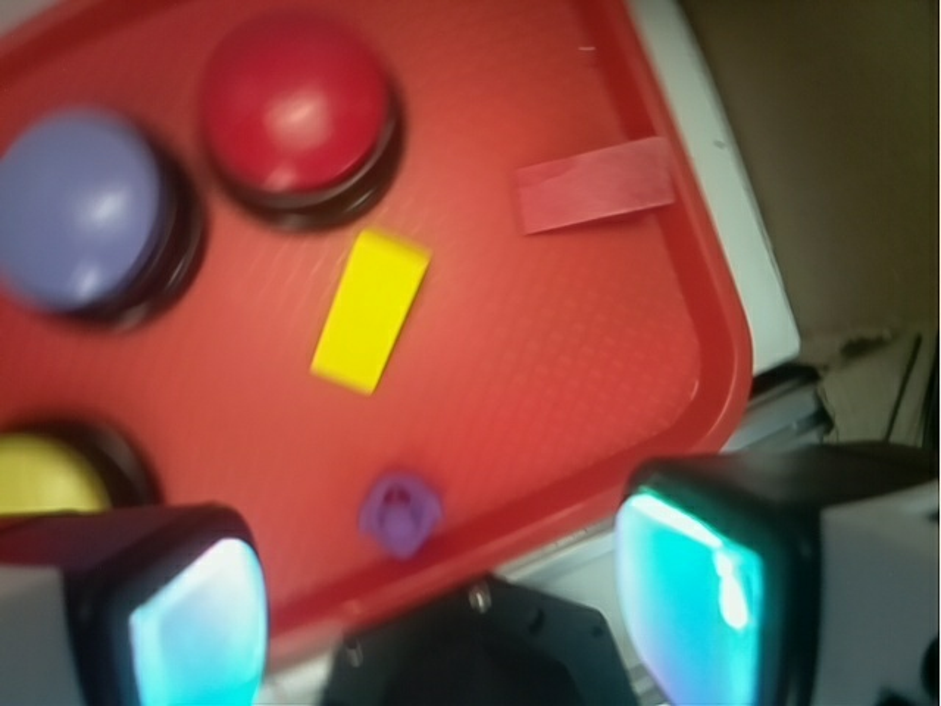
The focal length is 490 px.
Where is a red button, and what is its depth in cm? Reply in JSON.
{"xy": [296, 91], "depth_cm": 17.5}
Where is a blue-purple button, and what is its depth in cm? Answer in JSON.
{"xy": [83, 190], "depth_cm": 16.9}
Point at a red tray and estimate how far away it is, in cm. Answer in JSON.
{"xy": [560, 359], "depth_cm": 22.9}
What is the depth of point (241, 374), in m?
0.212
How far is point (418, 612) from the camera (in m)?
0.209
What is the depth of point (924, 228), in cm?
17.4
